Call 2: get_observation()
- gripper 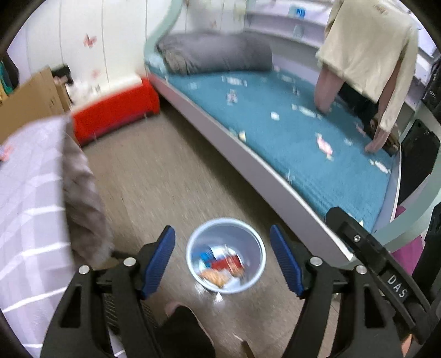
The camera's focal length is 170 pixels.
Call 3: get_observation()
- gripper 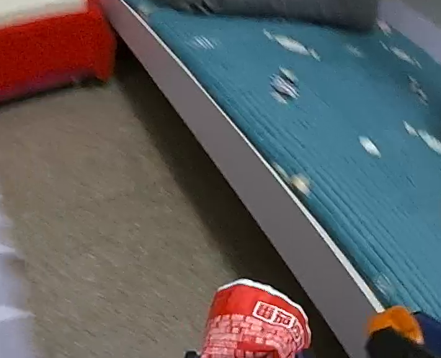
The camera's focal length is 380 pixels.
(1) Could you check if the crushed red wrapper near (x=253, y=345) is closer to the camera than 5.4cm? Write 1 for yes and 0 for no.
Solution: 0
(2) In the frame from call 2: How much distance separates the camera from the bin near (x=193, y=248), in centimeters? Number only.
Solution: 51.7
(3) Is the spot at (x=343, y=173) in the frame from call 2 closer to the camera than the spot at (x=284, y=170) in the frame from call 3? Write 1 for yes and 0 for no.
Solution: 1
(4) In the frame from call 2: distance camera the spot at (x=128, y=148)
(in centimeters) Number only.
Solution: 109.5
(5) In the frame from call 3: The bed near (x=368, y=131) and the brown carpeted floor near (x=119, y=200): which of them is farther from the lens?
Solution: brown carpeted floor
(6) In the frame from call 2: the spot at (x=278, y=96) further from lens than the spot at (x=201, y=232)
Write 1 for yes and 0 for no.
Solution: 1
